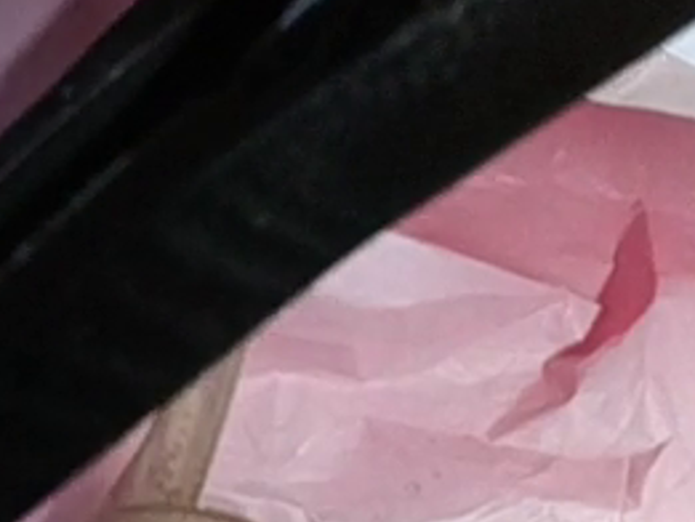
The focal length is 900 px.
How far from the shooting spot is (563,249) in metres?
0.116

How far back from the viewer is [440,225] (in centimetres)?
11.0

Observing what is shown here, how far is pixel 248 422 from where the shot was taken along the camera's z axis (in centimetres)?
9.4

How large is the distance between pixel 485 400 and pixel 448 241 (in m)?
0.020

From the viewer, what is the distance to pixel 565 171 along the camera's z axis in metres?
0.121

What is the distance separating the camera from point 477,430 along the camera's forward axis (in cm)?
10.2

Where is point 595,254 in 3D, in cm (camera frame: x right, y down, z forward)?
(3.3, -0.1, 11.7)

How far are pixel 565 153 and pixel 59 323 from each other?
93 millimetres

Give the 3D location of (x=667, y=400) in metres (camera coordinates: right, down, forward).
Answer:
(0.041, 0.017, 0.109)

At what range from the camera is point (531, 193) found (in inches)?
4.65

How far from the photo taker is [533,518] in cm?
9.6

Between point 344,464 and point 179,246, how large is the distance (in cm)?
5.8

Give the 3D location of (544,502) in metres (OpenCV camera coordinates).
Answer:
(0.023, 0.027, 0.097)

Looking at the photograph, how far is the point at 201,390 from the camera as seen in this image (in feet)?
0.293

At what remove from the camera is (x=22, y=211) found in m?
0.043
